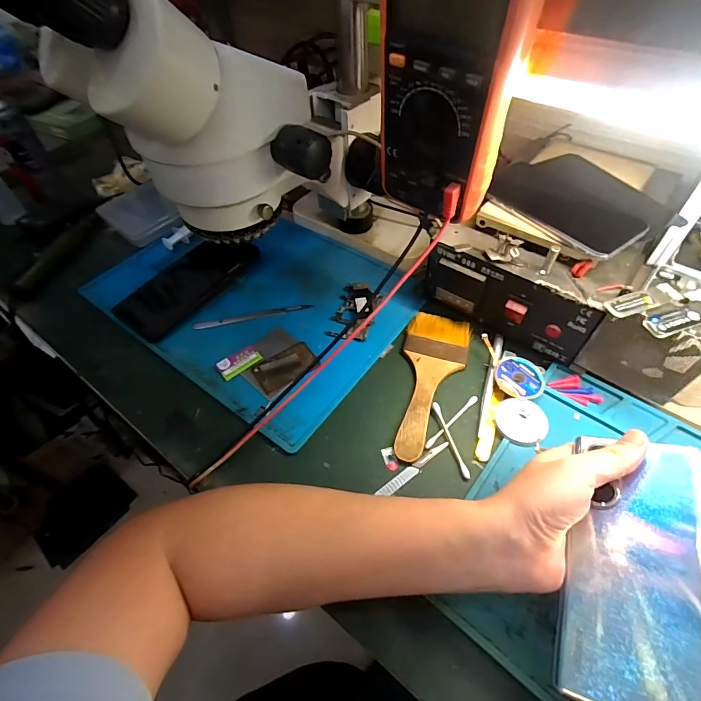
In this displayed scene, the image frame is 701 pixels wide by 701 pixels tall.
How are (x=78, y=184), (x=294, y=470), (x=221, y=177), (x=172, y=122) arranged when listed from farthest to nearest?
(x=78, y=184)
(x=294, y=470)
(x=221, y=177)
(x=172, y=122)

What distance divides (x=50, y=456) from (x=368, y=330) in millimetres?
919

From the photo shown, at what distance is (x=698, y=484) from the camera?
250 millimetres

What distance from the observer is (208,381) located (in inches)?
15.23

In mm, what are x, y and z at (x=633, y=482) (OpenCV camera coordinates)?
(188, 88, 265)

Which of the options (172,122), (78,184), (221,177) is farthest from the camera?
(78,184)

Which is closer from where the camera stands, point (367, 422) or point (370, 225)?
point (367, 422)

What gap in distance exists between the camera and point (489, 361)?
15.37 inches

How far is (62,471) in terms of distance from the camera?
0.98 meters

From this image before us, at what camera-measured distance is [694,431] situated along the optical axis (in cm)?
33.5

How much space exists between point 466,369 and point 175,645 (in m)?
0.31

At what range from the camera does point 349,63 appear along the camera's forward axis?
365 millimetres

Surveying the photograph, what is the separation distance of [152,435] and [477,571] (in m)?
0.28

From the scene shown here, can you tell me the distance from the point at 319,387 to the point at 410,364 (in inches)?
3.60

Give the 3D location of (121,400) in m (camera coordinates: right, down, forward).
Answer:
(-0.213, 0.046, 0.371)

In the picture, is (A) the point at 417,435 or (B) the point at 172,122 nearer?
(B) the point at 172,122

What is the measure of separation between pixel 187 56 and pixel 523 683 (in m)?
0.41

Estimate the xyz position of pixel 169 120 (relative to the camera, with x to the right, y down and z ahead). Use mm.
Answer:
(-104, -133, 230)

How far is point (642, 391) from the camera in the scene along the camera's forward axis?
0.36m

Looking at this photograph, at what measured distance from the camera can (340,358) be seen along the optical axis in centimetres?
39.9

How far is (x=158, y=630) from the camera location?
22.6cm

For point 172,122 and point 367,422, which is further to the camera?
point 367,422

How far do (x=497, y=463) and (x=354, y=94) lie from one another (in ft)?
1.19
